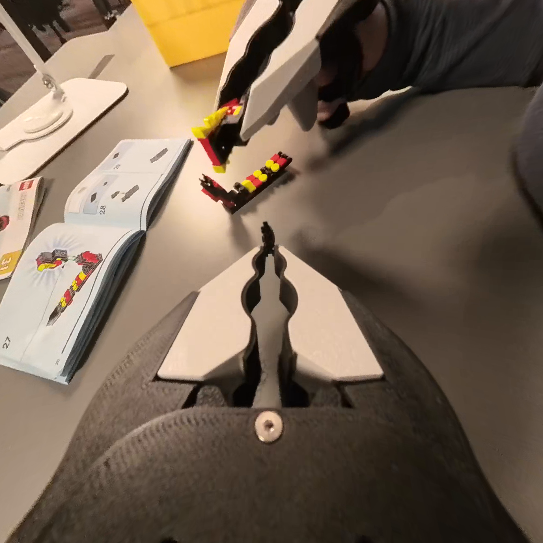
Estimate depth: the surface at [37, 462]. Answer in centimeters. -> 14.7 cm or so.
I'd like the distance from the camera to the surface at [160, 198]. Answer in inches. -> It's 9.4 in away.
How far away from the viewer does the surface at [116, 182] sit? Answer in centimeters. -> The depth is 24.6 cm.
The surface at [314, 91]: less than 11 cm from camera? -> No
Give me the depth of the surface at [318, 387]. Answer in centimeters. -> About 6.9 cm.
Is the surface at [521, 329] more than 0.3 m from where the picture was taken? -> No
